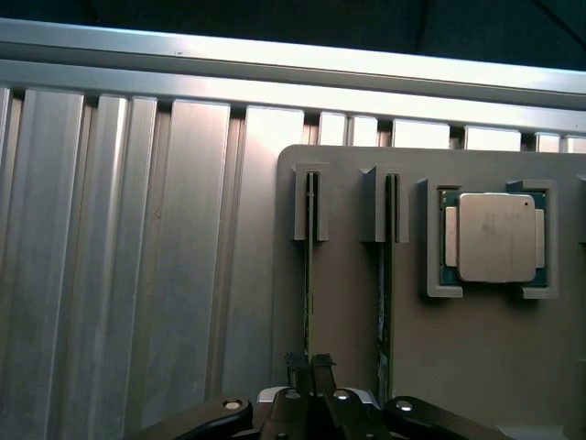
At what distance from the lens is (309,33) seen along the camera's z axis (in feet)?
3.51

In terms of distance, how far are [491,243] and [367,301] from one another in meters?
0.07

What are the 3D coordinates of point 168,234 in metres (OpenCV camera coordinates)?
(-0.066, 0.005, 0.190)

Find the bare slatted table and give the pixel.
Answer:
(137, 275)

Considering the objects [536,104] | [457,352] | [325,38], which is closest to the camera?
[457,352]

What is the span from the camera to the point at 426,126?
0.20 meters

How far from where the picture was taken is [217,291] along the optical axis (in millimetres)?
188

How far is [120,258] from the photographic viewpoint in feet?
0.62

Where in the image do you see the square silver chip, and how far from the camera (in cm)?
[494,238], 17.0 cm

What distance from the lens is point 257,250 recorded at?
7.40 inches

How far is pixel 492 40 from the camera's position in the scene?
1.10m

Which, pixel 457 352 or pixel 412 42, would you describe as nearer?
pixel 457 352

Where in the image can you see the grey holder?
(348,275)

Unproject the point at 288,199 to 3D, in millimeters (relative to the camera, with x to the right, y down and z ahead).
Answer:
(-2, -13, 183)

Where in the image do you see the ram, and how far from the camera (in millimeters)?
(308, 275), 158 millimeters

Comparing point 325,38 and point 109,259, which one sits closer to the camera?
point 109,259

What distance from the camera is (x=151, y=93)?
0.635ft

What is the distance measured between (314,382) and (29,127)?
0.644 ft

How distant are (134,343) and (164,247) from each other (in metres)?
0.05

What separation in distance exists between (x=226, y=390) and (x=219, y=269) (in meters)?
0.06

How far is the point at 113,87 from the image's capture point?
0.634 feet
